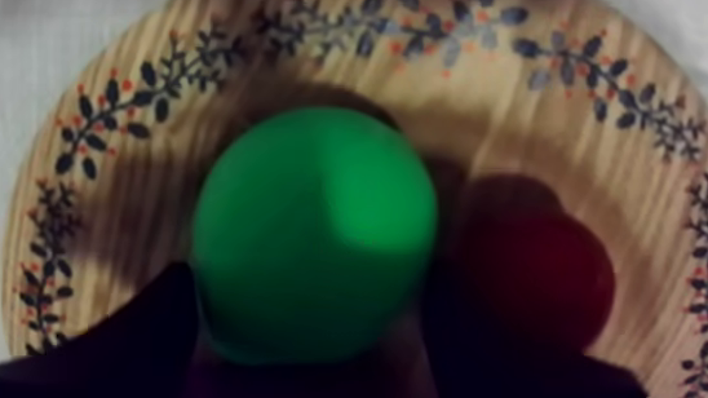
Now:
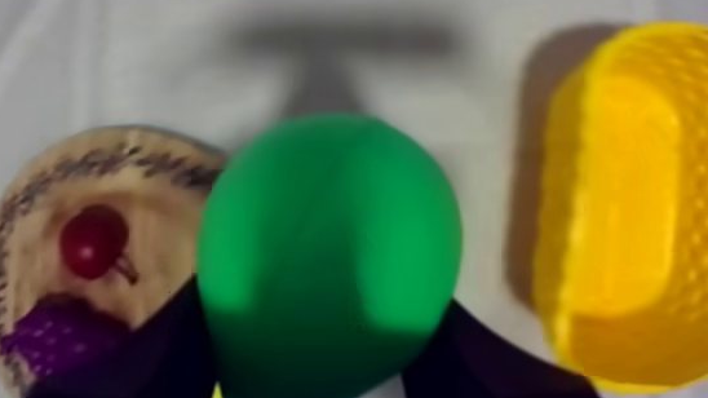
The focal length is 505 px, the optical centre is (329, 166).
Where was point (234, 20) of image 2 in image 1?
out of view
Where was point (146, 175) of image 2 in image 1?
[531, 80]
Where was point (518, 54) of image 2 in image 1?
out of view
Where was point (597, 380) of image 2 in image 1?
out of view
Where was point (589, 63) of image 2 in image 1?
out of view
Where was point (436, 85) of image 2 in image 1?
out of view
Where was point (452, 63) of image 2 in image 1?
out of view
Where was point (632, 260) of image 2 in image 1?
out of view
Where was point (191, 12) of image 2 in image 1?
out of view
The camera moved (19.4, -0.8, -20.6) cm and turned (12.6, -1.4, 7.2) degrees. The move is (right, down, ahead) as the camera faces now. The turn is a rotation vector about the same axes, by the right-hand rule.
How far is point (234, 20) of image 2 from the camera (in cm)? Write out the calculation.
Same point in image 1: out of view, so can't triangulate
Depth ~ 35.3 cm
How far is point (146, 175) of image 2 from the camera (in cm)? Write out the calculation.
Same point in image 1: (531, 80)
Lens distortion: too large to triangulate
Depth ~ 34.7 cm
